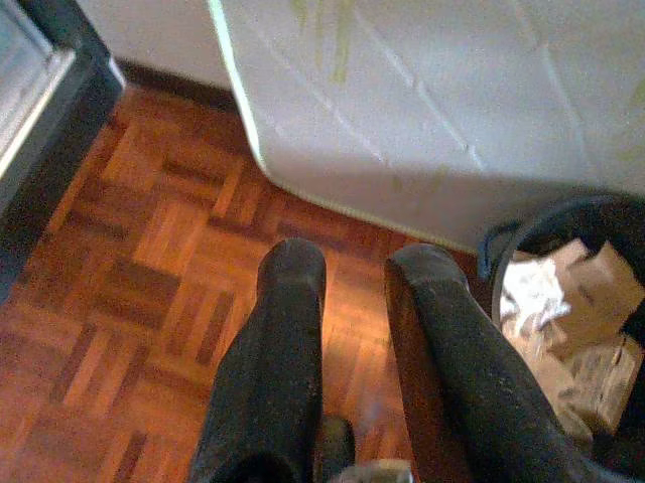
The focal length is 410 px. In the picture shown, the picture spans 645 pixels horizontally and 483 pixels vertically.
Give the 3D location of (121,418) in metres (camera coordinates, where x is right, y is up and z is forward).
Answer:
(-0.312, -0.266, 0.628)

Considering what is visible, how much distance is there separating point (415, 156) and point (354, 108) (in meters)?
0.101

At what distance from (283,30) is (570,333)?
51.0 centimetres

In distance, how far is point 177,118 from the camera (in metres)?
0.803

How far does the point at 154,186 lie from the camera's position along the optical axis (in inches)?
29.93

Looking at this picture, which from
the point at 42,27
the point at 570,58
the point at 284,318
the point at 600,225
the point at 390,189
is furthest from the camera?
the point at 42,27

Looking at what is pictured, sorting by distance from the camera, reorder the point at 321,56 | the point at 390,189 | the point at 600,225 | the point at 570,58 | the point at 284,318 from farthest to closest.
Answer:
1. the point at 390,189
2. the point at 600,225
3. the point at 321,56
4. the point at 570,58
5. the point at 284,318

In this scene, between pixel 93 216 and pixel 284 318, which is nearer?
pixel 284 318

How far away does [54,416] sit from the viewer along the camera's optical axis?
0.629 meters

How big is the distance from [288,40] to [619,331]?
544mm

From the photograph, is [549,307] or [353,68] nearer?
[353,68]

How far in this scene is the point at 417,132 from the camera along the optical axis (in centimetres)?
44.2

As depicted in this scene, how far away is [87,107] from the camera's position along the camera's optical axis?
75.0cm

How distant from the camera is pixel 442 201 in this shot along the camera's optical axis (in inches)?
22.50

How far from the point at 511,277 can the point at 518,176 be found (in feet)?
0.395

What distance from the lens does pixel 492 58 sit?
1.055ft

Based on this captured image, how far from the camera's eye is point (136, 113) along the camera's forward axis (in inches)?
31.85

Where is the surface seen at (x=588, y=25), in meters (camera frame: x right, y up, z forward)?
(0.177, 0.148, 0.274)

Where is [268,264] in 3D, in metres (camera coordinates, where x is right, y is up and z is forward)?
(-0.013, -0.005, 0.098)

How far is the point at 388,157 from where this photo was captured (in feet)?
1.675

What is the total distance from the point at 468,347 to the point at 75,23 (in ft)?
2.756

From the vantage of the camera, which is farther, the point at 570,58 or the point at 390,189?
the point at 390,189

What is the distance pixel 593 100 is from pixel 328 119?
0.259 m
